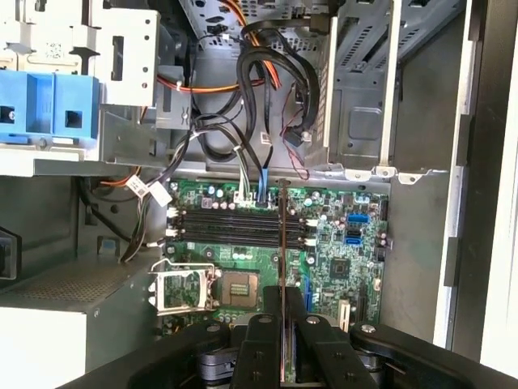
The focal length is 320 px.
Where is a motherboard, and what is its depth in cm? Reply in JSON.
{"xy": [337, 245], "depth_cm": 35.5}
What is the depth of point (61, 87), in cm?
19.8
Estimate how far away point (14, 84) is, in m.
0.200
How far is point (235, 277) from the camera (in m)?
0.359
